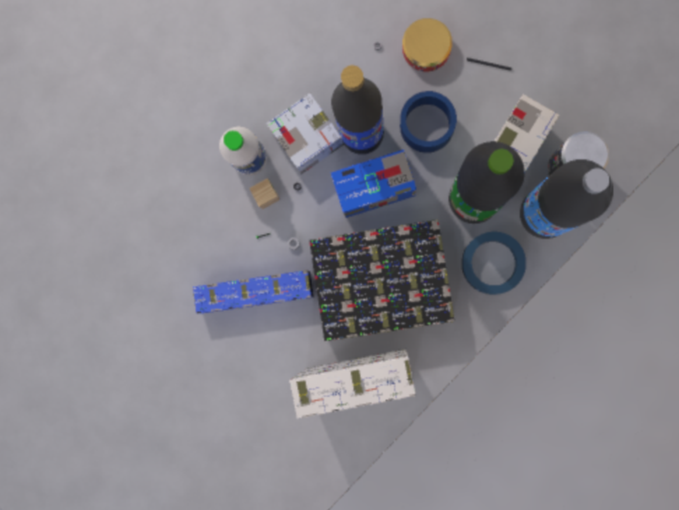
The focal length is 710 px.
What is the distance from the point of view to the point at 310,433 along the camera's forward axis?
1.208 metres

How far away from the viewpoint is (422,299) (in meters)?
1.152

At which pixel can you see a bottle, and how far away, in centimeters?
[243,151], 114.3 centimeters

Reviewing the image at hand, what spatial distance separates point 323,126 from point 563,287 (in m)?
0.937

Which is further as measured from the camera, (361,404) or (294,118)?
(294,118)

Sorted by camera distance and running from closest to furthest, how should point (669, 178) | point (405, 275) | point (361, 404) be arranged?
point (361, 404)
point (405, 275)
point (669, 178)

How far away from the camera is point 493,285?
1180 millimetres

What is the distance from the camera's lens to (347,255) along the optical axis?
1167 mm

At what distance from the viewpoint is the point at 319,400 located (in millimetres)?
1011

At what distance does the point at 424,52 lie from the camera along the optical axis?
1.209 meters

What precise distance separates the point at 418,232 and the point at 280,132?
0.287 meters

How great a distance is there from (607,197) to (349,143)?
16.72 inches

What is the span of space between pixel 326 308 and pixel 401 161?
270 mm

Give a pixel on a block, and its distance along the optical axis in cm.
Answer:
(264, 193), 121.0 cm

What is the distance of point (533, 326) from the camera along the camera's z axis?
1.831 m

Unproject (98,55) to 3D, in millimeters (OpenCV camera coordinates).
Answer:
(-432, -358, 1290)

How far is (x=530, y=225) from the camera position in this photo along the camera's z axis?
45.73 inches

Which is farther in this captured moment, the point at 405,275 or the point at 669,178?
the point at 669,178

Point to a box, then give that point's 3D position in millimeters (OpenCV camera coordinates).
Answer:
(305, 133), at (-57, -203, 1191)

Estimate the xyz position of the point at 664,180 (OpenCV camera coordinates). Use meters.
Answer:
(0.851, -0.194, 1.834)
